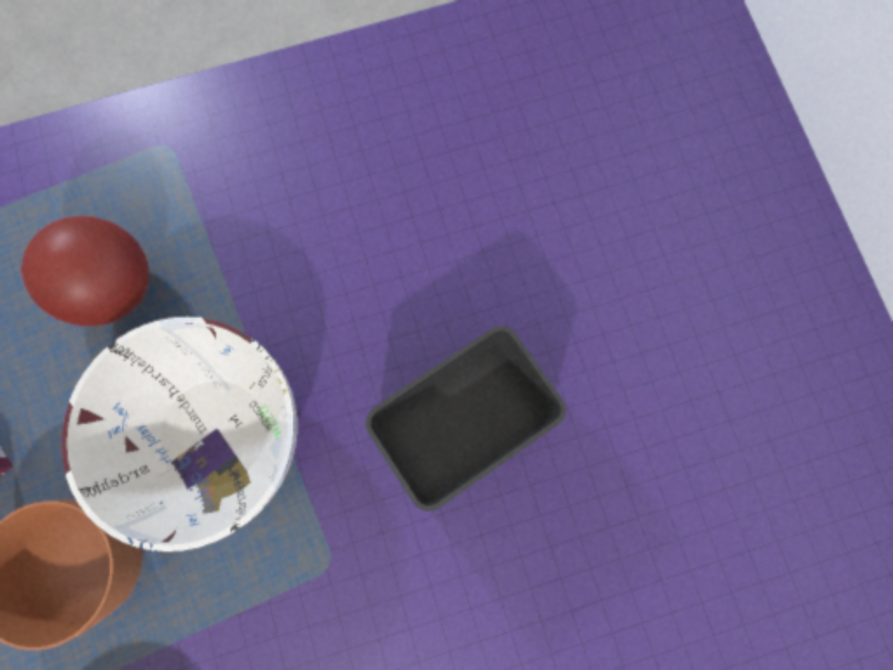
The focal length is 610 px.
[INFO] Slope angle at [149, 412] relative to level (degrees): 43°
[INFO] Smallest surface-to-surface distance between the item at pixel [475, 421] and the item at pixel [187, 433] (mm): 39 mm
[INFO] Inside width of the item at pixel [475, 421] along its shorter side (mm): 59 mm
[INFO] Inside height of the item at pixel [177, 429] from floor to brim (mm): 51 mm
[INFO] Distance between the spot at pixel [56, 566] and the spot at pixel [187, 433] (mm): 106 mm
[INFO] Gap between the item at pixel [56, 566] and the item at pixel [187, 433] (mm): 8 mm
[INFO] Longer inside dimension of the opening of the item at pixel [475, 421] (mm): 93 mm
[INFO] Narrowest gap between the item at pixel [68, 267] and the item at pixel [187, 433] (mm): 26 mm
